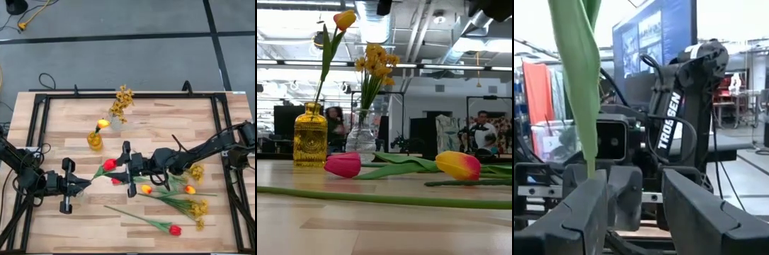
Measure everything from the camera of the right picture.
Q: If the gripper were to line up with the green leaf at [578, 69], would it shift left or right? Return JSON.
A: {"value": "left"}
